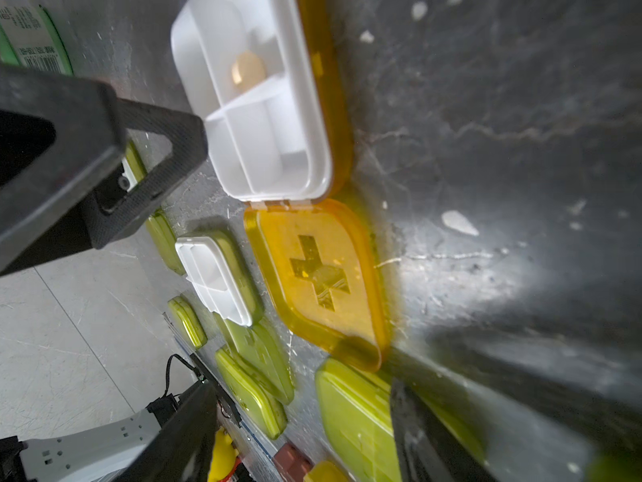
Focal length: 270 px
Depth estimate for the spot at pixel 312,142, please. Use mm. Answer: It's roughly 82 millimeters from the lens.
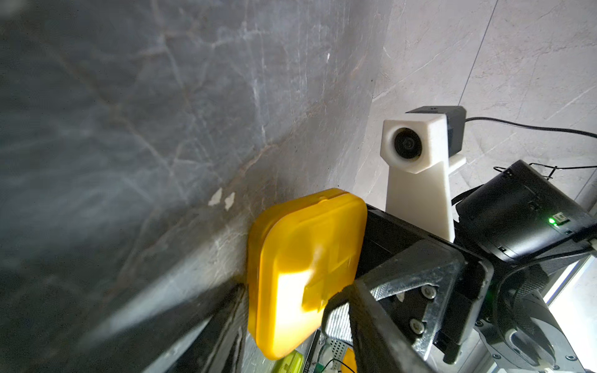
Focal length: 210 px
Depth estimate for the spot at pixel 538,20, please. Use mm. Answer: It's roughly 368 millimeters from the lens.
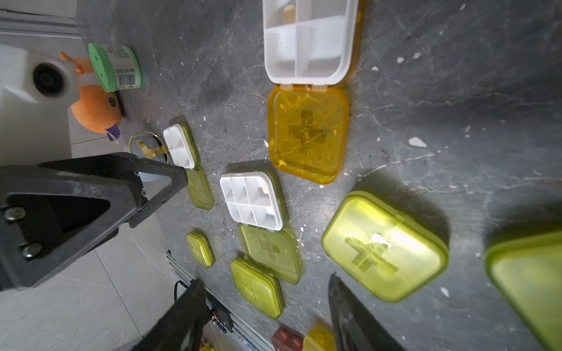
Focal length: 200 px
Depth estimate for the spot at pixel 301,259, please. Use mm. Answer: It's roughly 243 millimeters from the lens.
